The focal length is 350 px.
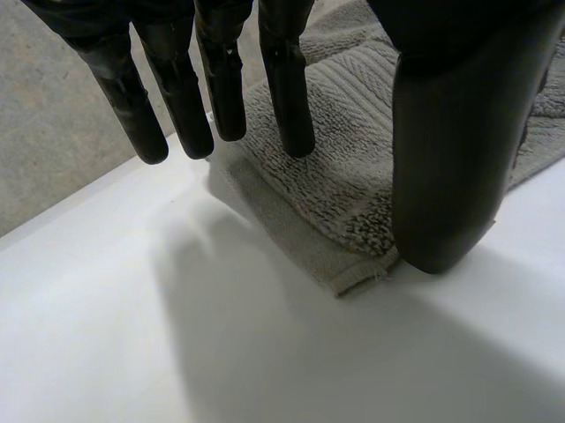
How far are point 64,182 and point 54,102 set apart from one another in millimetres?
124

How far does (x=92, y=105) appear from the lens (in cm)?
54.6

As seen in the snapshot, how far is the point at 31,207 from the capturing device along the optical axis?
1.777ft

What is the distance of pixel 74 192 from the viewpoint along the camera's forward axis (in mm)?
562

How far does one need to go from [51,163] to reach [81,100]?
0.111 metres

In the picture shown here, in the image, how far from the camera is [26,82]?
1.647 feet

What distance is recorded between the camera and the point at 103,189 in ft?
1.697

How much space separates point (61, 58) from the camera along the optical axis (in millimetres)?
514

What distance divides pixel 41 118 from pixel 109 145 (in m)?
0.098

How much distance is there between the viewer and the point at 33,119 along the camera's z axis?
1.693 feet

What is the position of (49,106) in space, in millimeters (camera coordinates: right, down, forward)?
(-354, -165, 521)

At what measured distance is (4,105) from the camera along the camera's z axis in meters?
0.497

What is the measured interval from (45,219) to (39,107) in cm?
17.0

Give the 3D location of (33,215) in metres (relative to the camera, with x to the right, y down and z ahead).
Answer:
(-0.396, 0.002, 0.544)

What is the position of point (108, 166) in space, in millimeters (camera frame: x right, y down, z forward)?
(-293, -81, 576)

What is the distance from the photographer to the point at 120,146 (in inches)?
22.78

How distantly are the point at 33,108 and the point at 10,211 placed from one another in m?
0.163
